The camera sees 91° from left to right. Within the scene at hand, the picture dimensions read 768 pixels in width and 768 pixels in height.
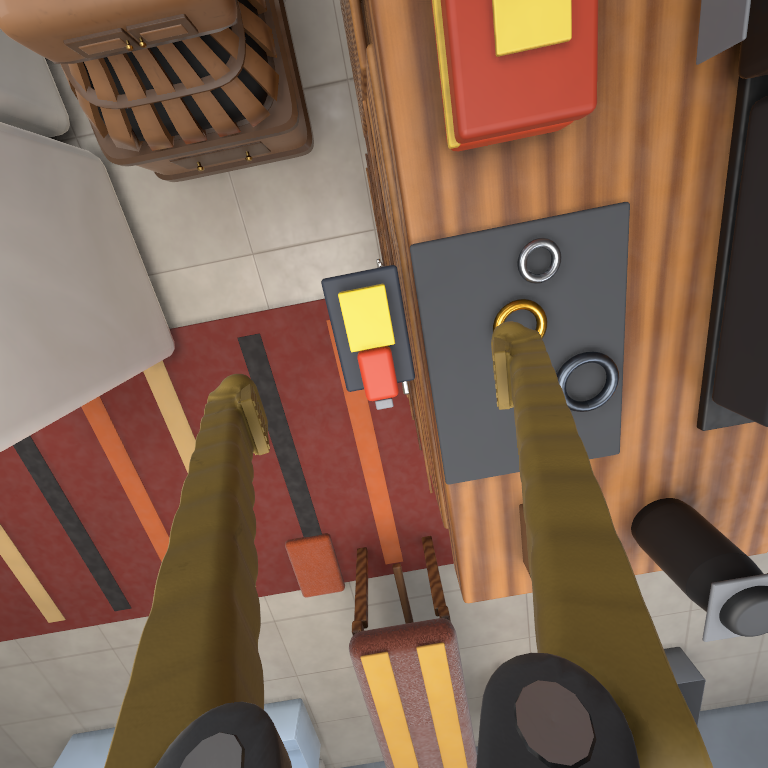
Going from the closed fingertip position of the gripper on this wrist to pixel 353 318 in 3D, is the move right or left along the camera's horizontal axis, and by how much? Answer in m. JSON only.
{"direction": "left", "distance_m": 0.034}

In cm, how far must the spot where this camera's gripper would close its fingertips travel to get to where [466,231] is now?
33.1

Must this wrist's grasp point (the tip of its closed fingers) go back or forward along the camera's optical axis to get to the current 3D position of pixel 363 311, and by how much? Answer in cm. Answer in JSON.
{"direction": "forward", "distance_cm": 24.7}

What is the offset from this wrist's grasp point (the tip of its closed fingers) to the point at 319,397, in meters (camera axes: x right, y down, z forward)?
(-0.261, 0.059, 1.321)

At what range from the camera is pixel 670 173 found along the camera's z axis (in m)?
0.47

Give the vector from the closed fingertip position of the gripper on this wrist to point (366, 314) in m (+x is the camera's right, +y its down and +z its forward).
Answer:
(-0.017, -0.085, 0.248)

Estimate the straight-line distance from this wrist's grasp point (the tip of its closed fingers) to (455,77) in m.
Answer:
0.33

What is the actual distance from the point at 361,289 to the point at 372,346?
0.07 m

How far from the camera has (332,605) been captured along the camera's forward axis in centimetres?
198.9

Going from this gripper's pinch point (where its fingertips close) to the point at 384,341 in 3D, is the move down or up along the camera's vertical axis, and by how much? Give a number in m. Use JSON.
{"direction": "up", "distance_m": 0.052}

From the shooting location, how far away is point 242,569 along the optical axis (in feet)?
0.32

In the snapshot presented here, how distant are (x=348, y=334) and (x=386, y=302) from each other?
6.4 cm

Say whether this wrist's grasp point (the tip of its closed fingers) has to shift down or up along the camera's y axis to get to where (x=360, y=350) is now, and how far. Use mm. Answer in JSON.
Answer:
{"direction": "up", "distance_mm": 41}

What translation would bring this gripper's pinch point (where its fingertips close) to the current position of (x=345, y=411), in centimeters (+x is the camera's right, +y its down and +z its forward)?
(-15.6, 11.9, 134.8)

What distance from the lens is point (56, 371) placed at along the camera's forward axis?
0.91 meters

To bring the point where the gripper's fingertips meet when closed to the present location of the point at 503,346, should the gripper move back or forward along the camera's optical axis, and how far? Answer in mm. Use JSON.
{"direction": "back", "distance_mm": 39}

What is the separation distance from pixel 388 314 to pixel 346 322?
55 mm

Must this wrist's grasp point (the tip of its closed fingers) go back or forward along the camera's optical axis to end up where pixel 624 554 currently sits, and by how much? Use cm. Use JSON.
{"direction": "back", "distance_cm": 16.1}

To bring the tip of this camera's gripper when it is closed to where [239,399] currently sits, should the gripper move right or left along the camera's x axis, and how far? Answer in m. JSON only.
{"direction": "left", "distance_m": 0.070}

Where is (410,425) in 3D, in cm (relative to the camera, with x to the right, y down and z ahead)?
(11.3, 17.8, 161.5)
